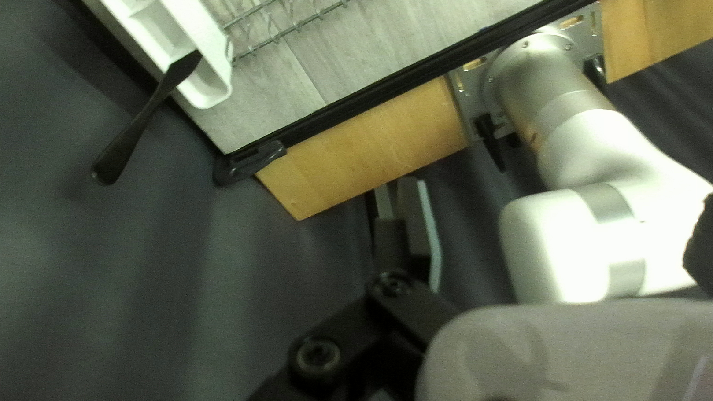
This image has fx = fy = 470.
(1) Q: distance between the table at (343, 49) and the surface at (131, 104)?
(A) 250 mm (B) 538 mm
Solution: A
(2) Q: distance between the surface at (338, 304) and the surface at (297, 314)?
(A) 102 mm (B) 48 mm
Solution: A
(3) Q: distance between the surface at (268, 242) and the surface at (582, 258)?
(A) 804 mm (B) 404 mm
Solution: B
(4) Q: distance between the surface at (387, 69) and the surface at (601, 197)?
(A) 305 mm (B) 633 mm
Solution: A
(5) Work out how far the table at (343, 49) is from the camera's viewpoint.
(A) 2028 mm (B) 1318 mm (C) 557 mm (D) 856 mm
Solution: C
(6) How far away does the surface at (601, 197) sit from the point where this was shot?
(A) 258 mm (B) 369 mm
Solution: B
